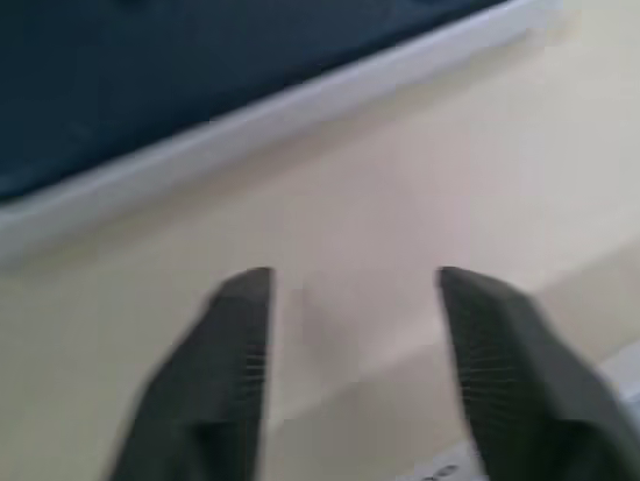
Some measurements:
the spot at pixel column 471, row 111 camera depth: 143 mm.
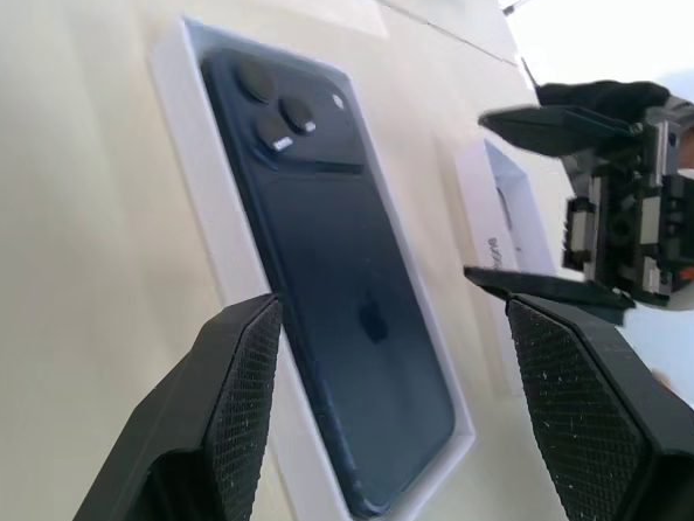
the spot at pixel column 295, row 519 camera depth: 147 mm.
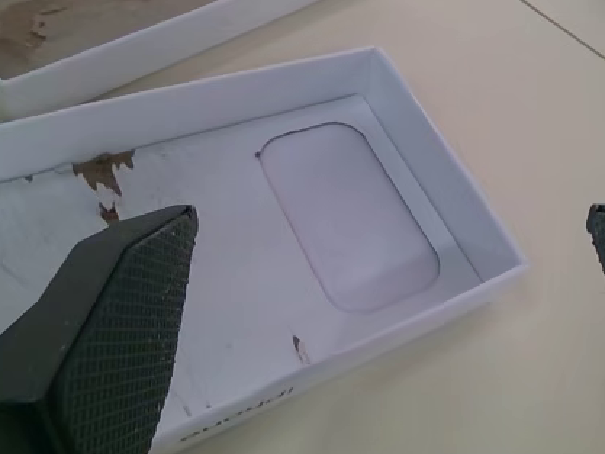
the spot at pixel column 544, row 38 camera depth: 277 mm.
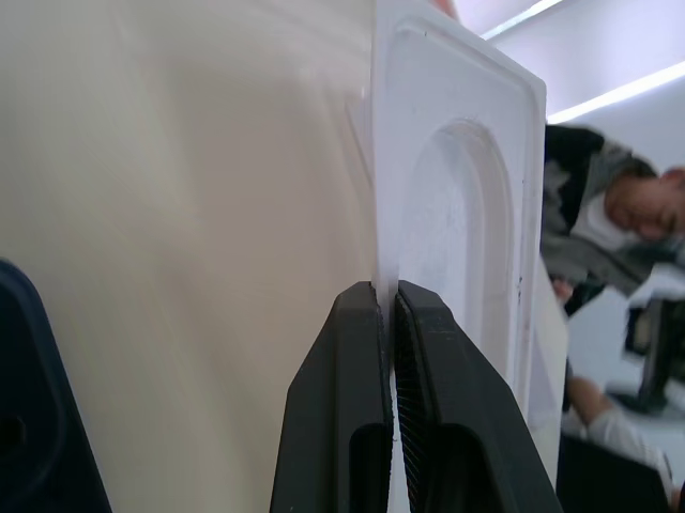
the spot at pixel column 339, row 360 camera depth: 67 mm.
